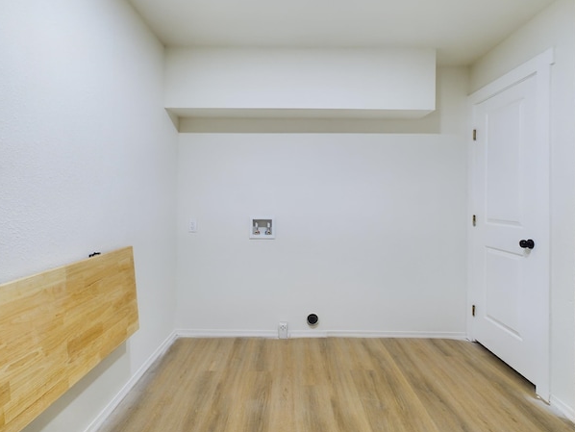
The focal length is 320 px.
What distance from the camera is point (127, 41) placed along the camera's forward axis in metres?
2.02

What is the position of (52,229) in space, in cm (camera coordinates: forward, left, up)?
(140, 103, -6)

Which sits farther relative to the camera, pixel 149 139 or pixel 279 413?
pixel 149 139

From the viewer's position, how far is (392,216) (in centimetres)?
299

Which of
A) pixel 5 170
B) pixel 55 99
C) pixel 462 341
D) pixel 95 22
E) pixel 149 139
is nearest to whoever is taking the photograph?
pixel 5 170

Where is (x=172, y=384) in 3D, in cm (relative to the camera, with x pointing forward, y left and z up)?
(219, 79, -115)

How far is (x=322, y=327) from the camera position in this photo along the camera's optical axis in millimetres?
3001

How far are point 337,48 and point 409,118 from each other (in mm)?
911

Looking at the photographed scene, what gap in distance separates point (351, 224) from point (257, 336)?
1363 mm

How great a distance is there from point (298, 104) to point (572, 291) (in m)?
2.20

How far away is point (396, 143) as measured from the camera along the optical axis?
297 centimetres

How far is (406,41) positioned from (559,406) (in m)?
2.67

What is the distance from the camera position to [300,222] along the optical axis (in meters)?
3.00

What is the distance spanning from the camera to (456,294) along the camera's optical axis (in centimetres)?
299

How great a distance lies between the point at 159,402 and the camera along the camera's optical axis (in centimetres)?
199

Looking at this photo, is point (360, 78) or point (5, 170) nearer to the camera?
point (5, 170)

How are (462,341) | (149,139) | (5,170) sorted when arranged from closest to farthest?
(5,170) → (149,139) → (462,341)

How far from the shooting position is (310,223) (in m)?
3.00

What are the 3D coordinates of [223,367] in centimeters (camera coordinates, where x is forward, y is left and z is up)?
(244, 49, -115)

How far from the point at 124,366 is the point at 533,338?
2.70 meters

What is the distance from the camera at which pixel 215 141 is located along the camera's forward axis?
9.75ft

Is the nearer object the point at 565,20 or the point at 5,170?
the point at 5,170

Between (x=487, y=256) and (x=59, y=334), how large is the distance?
297 centimetres
